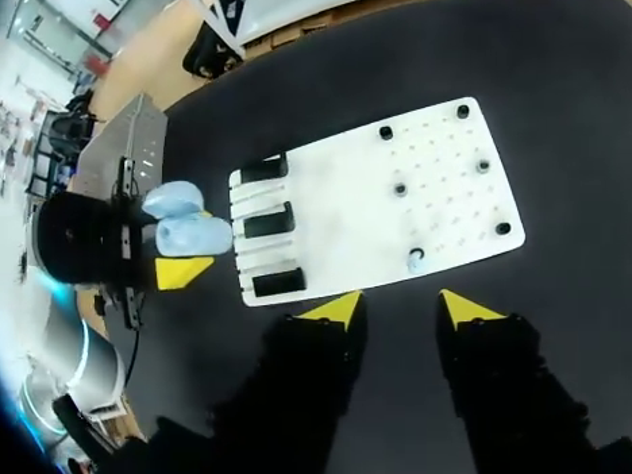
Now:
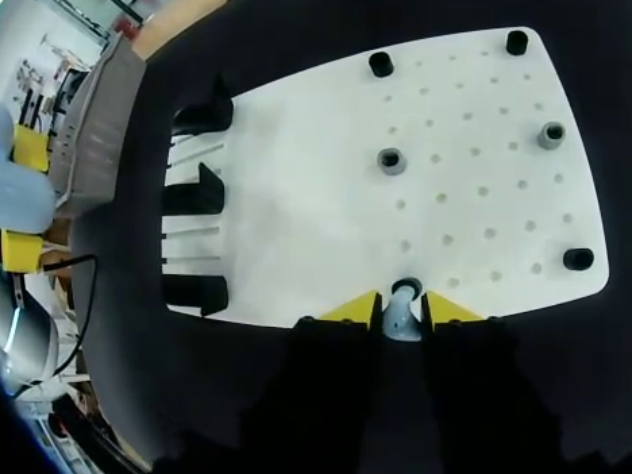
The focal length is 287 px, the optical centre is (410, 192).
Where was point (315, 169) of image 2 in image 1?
[356, 197]
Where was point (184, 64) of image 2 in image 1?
[216, 120]
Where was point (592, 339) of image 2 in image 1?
[523, 272]
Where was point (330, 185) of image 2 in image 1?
[367, 206]
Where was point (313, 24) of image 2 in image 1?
[330, 98]
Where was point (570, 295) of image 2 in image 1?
[503, 248]
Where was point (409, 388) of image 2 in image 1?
[426, 311]
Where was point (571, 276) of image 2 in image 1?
[500, 238]
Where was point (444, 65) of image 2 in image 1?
[422, 130]
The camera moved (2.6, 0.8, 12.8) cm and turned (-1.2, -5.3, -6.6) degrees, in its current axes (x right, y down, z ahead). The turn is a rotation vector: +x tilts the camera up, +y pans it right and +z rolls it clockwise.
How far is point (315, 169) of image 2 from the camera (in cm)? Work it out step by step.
In image 1: (356, 197)
Lens distortion: small
Corrected for the turn = (356, 197) rotated by (1.2, 5.3, 6.6) degrees = (383, 186)
Parallax in x = 383 - 315 = 68 px
Pixels from centre = 383 - 410 = -27 px
Depth = (focal length * move right - pixels from centre * move ahead) / parallax = (287 * 2.6 - (-27) * 12.8) / 68 = (746.2 - (-345.6)) / 68 = 1091.8 / 68 = 16.1 cm
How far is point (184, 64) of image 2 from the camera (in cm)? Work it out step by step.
In image 1: (216, 120)
Lens distortion: too large to triangulate
Depth ≈ 22.3 cm
